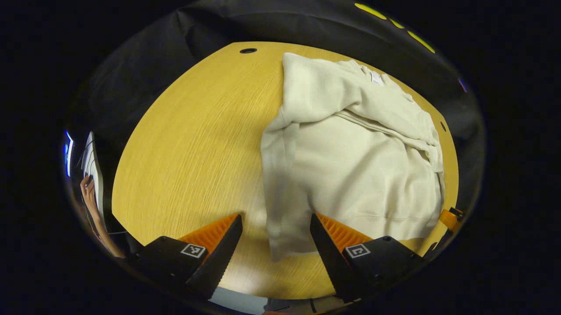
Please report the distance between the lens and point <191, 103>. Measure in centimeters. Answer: 15.6 centimeters.
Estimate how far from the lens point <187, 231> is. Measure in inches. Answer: The depth is 4.8 inches.
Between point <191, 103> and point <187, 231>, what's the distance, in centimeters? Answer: ~19.3 centimeters
